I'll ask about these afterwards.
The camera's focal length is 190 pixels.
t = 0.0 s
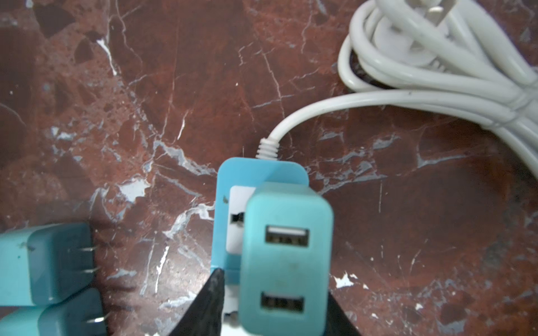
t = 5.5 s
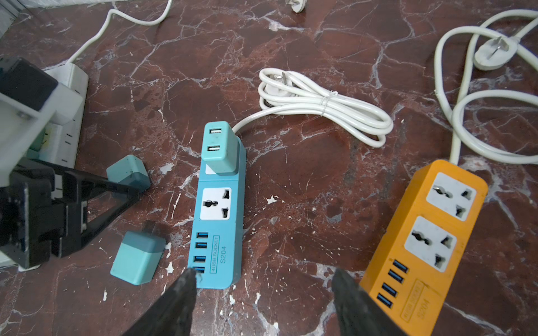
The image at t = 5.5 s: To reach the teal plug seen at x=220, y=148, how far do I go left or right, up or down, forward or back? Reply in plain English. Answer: 4.2 cm left, 2.3 cm up and 10.9 cm forward to get there.
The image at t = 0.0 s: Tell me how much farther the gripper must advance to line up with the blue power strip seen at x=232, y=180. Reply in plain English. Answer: Approx. 2.5 cm.
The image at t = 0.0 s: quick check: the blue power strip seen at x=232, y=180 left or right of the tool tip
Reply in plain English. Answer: Left for the blue power strip seen at x=232, y=180.
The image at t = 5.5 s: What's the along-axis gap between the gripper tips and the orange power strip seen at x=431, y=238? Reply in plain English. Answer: 6.8 cm in the pointing direction.
